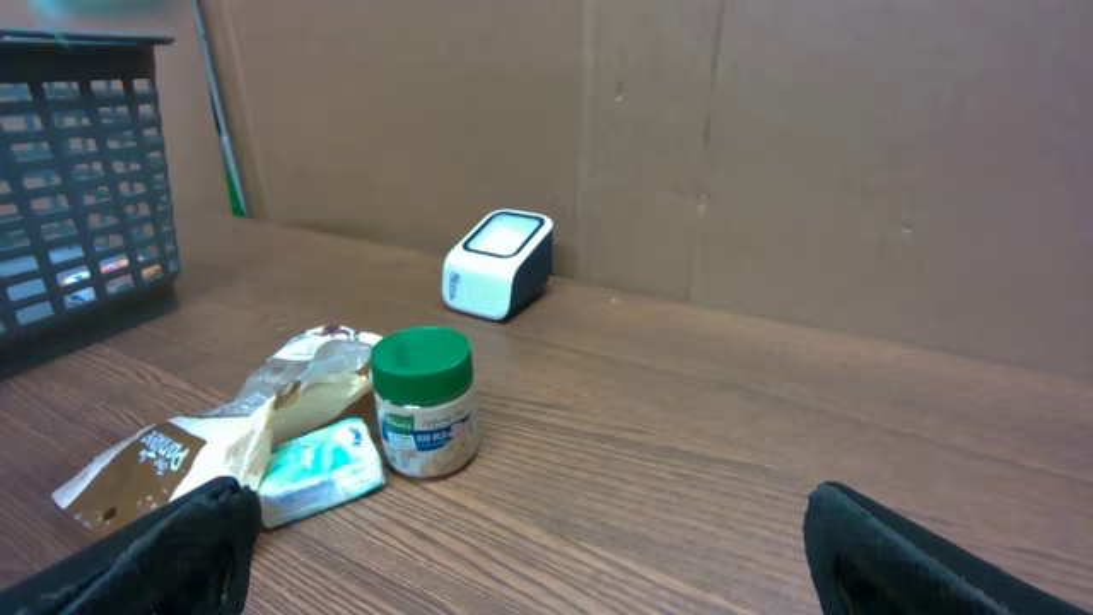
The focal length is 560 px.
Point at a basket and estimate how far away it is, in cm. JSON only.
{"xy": [89, 245], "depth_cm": 52.6}
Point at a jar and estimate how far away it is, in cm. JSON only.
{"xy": [422, 368], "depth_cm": 34.5}
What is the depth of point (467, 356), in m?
0.358
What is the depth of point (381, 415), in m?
0.358
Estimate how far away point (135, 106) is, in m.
0.533
